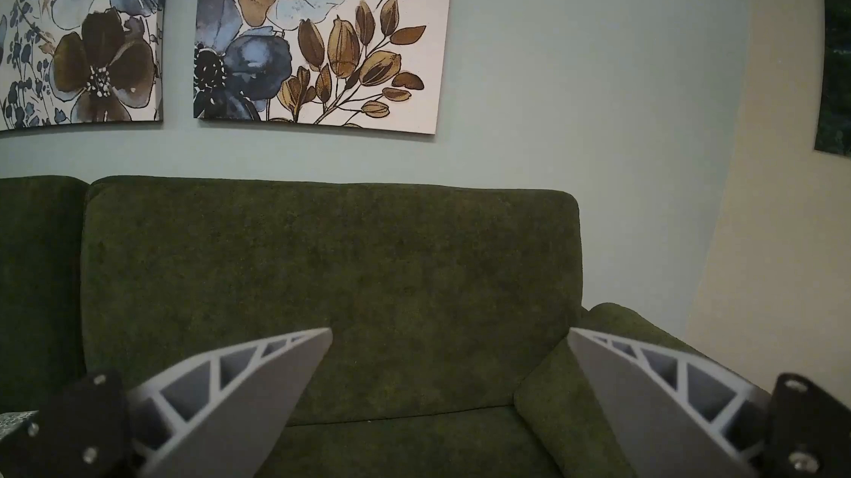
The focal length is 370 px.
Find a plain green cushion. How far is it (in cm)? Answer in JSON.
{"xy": [445, 291], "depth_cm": 68.4}
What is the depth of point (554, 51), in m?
1.031
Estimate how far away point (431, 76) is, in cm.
94.6
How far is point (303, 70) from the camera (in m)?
0.860
